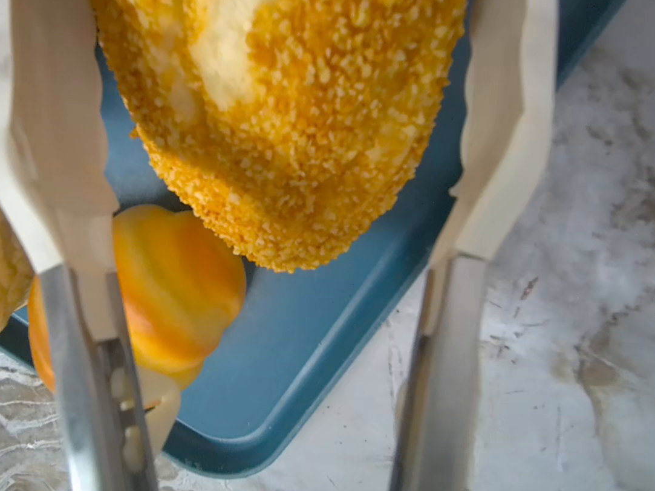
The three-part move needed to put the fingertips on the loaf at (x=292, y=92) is 4mm right, 76mm up and 18mm forward.
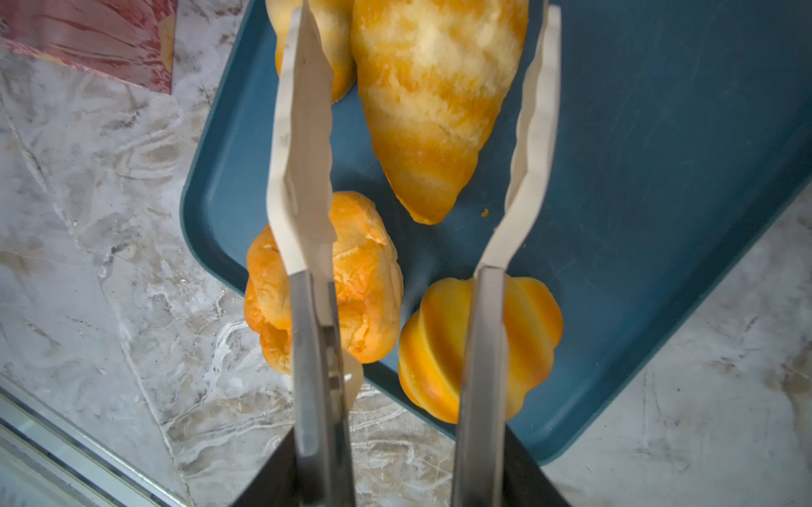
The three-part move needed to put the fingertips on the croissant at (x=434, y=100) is 12mm right, 88mm up and 55mm forward.
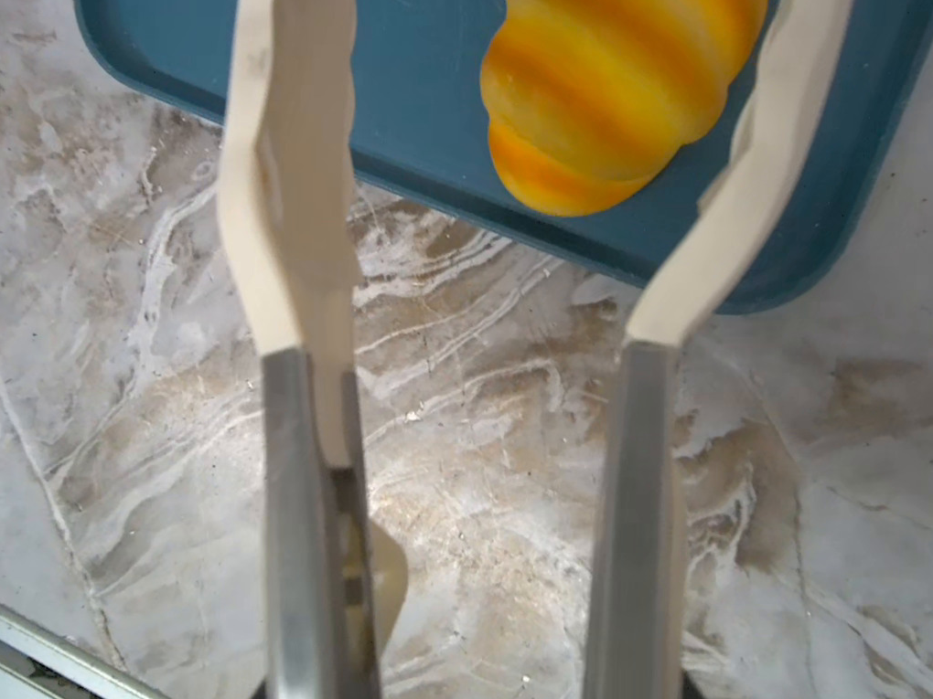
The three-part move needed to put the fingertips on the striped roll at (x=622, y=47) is 34mm right, 74mm up and 97mm forward.
